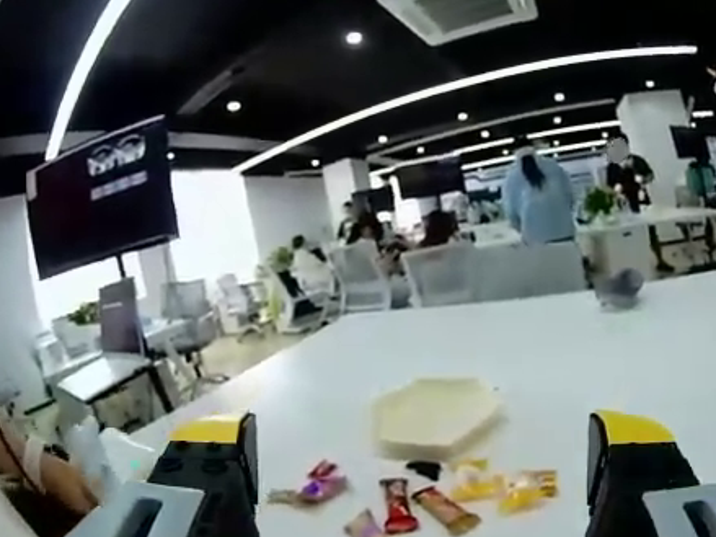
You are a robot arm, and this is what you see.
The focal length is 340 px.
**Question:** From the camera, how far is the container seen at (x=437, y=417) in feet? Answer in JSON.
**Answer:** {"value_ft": 1.7}

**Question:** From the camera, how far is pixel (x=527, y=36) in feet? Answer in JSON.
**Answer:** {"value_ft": 8.9}

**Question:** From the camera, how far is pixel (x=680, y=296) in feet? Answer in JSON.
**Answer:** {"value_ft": 2.0}

